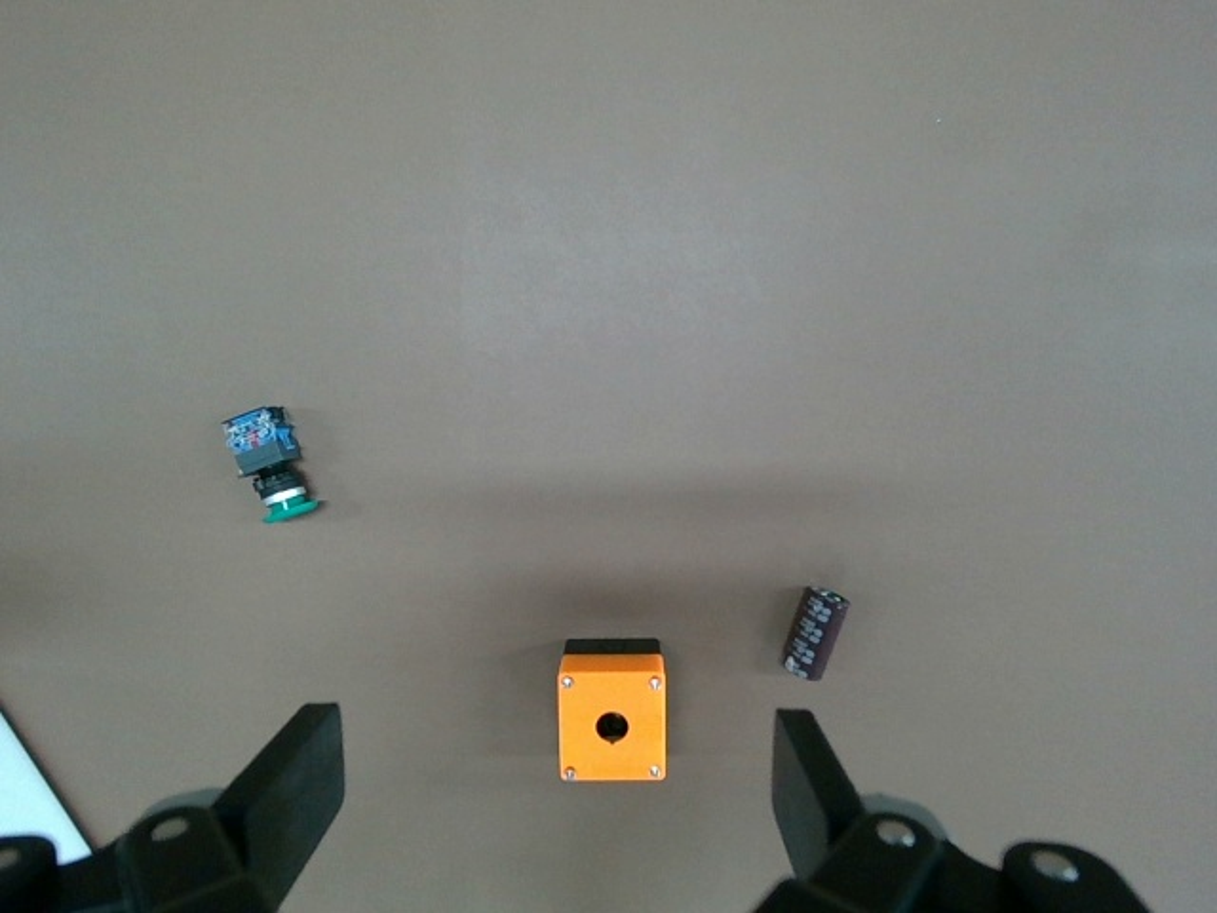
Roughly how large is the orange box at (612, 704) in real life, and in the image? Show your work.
Actual span ≈ 9.6 cm
Endpoints: (612, 640), (612, 780)
Span in the image = 780 − 640 = 140 px
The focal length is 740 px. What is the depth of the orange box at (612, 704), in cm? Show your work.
Distance from the camera = focal length × actual span / span in the image = 740 × 9.6 / 140 = 50.7 cm
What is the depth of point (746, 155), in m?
0.504
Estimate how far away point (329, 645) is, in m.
0.554
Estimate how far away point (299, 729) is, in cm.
13.6
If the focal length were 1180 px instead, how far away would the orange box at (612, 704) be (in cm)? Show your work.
Distance from the camera = focal length × actual span / span in the image = 1180 × 9.6 / 140 = 80.9 cm
